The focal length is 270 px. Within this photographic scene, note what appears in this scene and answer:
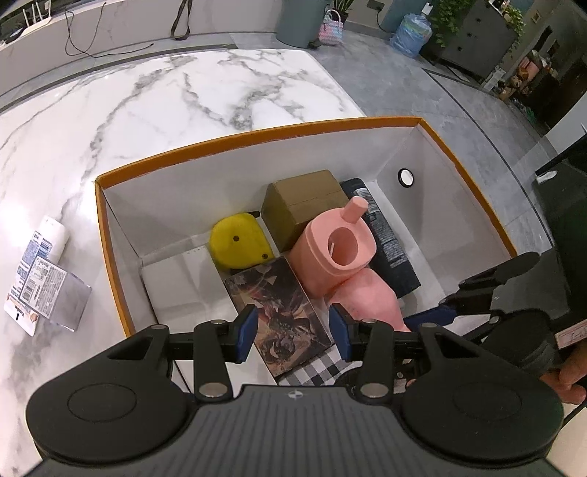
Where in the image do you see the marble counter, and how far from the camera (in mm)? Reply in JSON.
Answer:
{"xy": [147, 95], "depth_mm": 320}

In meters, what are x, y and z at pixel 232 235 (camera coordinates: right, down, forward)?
(-0.054, -0.008, 0.237)

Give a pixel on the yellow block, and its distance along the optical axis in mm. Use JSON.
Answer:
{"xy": [239, 240], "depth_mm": 236}

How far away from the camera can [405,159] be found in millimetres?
285

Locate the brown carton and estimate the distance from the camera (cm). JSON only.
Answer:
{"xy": [305, 206], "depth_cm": 22.3}

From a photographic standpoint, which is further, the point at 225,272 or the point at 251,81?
the point at 251,81

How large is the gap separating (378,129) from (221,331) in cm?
21.8

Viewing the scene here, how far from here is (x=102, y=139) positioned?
0.27 m

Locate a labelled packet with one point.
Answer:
(37, 264)

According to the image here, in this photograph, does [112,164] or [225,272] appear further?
[112,164]

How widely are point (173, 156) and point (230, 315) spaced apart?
0.12 metres

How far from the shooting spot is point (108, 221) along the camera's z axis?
13.2 centimetres

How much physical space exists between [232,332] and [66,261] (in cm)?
22.2

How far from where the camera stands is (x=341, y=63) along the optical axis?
1.36m

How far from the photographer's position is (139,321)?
0.13 m

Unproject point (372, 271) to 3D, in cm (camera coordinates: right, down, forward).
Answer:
(6.5, 2.3, 22.2)

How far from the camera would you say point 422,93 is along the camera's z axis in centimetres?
150.3

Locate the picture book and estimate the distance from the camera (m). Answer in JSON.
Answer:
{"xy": [283, 308], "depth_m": 0.217}

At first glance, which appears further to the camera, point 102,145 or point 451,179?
point 102,145

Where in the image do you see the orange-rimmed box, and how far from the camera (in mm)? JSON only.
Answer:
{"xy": [257, 138], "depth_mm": 172}

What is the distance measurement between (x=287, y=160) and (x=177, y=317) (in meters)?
0.15

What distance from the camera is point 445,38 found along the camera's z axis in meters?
1.70

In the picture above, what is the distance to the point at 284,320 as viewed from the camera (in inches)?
8.37
